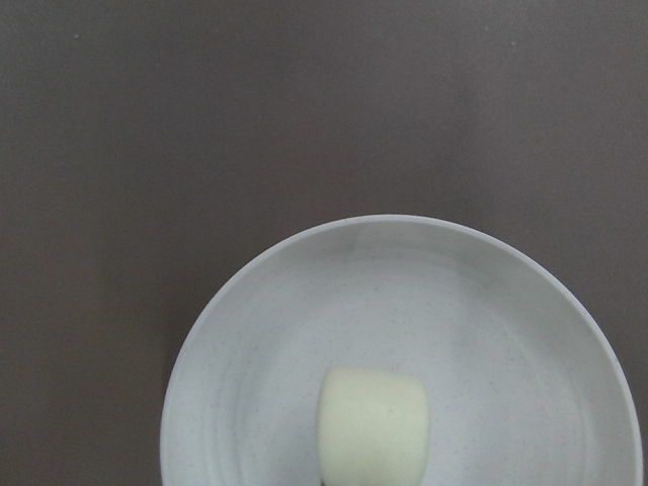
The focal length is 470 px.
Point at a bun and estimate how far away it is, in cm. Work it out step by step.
Location: (372, 423)
Edge pixels: (317, 426), (428, 426)
Apparent span = 428 − 317 = 111 px
Actual span ≈ 3.6 cm
Distance from the camera = focal length × actual span / apparent span = 470 × 3.6 / 111 = 15.2 cm
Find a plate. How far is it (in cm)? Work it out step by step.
Location: (252, 344)
Edge pixels: (180, 350), (612, 350)
Apparent span = 612 − 180 = 432 px
Actual span ≈ 17.5 cm
Distance from the camera = focal length × actual span / apparent span = 470 × 17.5 / 432 = 19.0 cm
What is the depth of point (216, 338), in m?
0.20
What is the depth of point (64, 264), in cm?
23.4
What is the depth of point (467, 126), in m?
0.22
